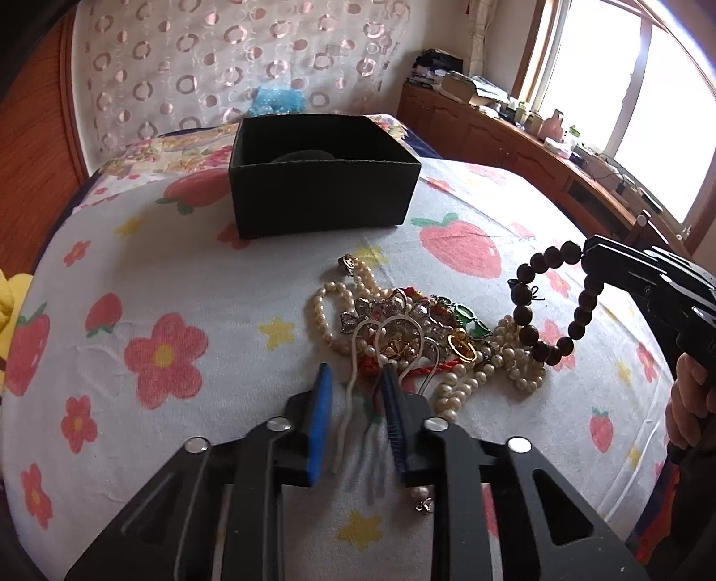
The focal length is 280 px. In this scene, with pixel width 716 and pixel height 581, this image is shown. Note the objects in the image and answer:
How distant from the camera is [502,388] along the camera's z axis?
0.140 metres

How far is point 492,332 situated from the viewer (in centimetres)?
16.2

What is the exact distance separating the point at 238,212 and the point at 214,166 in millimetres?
854

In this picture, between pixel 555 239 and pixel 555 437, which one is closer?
pixel 555 437

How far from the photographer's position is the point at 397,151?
19.4cm

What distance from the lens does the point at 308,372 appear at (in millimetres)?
131

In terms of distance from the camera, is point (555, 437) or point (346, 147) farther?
point (346, 147)

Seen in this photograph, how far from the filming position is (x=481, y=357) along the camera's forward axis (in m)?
0.146

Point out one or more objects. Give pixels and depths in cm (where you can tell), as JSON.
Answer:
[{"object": "flower-and-strawberry print bedspread", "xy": [179, 277], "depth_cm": 15.2}, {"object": "dark brown wooden bead bracelet", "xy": [555, 304]}]

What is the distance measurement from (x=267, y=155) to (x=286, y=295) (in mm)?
169

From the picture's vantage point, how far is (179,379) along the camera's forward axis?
115 millimetres

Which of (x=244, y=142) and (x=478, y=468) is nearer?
(x=478, y=468)

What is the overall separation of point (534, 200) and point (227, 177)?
409 mm

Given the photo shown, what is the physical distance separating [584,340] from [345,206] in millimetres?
226

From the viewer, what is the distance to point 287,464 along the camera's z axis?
65mm

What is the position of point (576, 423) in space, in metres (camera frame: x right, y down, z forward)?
(0.148, 0.081, 0.129)

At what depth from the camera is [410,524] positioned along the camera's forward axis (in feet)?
0.300

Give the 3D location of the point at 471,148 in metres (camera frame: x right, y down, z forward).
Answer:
(0.690, -0.943, 1.375)
